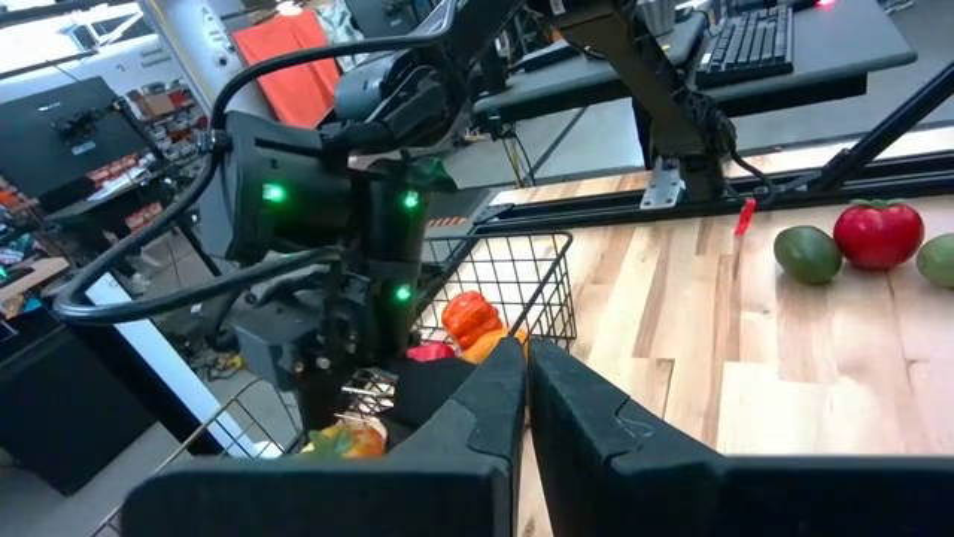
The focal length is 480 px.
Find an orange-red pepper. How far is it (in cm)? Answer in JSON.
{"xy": [468, 318], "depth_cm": 52.7}
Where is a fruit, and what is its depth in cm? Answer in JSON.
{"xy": [807, 248], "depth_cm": 47.8}
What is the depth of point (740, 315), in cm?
49.1
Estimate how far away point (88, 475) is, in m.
2.15
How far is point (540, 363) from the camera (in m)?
0.09
